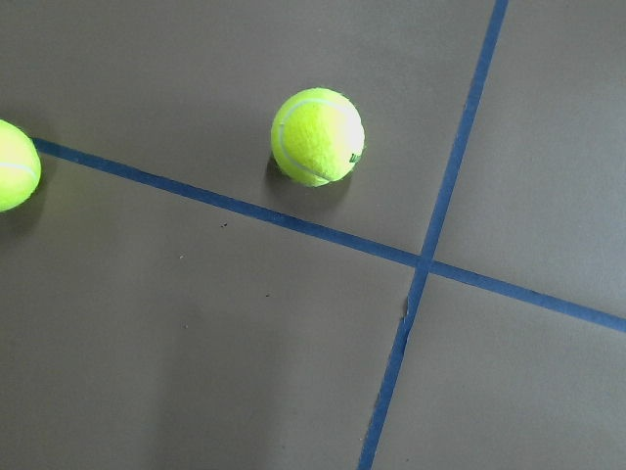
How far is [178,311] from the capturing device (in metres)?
0.35

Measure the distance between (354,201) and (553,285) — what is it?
169mm

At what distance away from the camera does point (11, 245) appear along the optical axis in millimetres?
360

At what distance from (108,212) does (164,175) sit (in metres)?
0.05

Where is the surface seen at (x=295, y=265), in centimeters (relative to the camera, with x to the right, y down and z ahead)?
(-1.4, 2.5, 35.6)

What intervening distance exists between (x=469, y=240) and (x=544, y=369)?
115mm

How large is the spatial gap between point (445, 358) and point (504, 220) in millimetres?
118

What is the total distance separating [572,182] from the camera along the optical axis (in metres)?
0.36

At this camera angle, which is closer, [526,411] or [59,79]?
[526,411]

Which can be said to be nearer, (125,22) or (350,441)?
(350,441)

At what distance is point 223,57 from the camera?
369mm

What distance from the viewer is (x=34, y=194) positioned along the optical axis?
36.2 cm

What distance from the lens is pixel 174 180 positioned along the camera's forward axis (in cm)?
36.2

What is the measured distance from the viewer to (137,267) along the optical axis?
0.36 metres

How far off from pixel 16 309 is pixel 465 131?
1.258 feet

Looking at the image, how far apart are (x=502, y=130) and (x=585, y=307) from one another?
153 millimetres

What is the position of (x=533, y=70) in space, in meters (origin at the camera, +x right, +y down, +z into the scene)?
(0.178, -0.132, 0.366)

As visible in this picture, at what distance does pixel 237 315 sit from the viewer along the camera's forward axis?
0.35 metres

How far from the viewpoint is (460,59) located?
367 millimetres

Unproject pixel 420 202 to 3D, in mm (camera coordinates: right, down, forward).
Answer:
(84, -25, 359)
